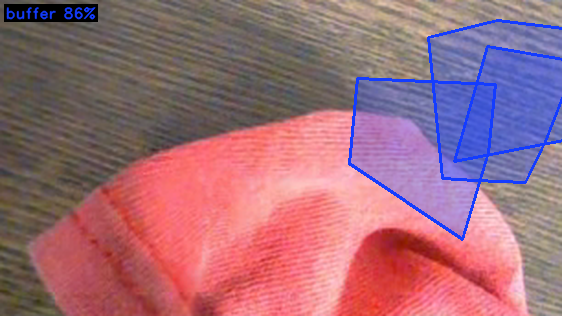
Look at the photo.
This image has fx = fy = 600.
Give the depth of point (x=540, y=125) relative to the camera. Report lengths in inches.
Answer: approximately 6.1 in
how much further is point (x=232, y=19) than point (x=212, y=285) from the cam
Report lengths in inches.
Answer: approximately 0.8 in
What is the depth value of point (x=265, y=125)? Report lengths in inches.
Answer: approximately 5.0 in
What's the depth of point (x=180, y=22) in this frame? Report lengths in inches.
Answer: approximately 4.8 in
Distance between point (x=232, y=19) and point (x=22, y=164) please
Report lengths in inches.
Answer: approximately 2.1 in
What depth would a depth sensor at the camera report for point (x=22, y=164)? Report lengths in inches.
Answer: approximately 4.2 in
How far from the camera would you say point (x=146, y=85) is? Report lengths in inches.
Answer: approximately 4.6 in
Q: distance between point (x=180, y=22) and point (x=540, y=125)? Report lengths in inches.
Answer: approximately 3.6 in
